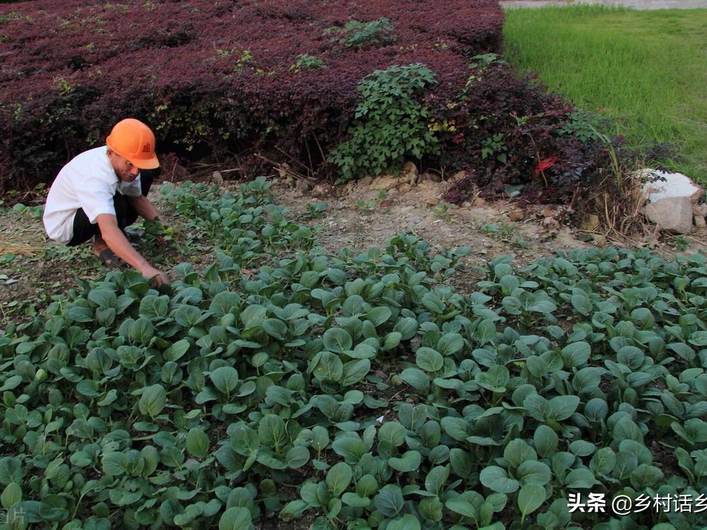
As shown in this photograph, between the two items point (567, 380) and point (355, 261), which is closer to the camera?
point (567, 380)

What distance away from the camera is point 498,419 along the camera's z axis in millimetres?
2275

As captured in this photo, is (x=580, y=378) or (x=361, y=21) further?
(x=361, y=21)

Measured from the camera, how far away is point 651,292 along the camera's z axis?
3.17 m

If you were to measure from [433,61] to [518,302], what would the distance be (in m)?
2.84

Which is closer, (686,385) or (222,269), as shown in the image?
(686,385)

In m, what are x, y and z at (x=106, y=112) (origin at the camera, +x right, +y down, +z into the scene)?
(-2.06, -1.28, 5.15)

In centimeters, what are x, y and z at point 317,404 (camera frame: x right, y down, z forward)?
(-14, 53, 236)

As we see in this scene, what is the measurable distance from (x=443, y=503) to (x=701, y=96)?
6.25m

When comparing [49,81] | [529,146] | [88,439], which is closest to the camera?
[88,439]

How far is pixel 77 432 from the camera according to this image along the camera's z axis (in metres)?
2.38

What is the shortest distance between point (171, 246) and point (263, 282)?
1.11 metres

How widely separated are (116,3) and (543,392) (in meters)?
8.56

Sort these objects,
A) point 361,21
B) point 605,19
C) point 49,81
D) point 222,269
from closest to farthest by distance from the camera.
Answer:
point 222,269
point 49,81
point 361,21
point 605,19

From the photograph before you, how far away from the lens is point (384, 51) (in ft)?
18.0

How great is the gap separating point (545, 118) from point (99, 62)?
14.5 feet

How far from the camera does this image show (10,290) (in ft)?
11.5

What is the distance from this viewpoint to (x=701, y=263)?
11.7ft

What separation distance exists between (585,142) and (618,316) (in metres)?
1.81

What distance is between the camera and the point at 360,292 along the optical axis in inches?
119

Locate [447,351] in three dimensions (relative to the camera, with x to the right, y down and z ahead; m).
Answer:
(0.39, 0.36, 2.59)

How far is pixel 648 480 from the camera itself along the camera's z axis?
2031mm

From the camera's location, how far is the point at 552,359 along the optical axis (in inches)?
98.8
